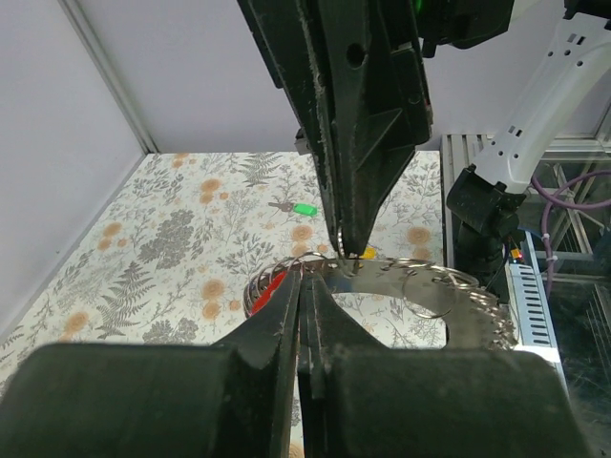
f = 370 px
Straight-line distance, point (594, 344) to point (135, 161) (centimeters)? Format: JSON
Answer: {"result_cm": 98.7}
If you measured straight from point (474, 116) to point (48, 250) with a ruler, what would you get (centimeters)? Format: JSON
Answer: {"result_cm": 89.9}
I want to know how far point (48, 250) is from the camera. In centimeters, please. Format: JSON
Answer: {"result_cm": 72.3}
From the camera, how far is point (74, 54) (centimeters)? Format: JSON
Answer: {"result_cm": 75.9}
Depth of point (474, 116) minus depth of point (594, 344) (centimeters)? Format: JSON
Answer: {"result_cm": 29.5}
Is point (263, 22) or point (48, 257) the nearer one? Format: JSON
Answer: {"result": "point (263, 22)"}
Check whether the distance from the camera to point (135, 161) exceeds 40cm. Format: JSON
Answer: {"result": true}
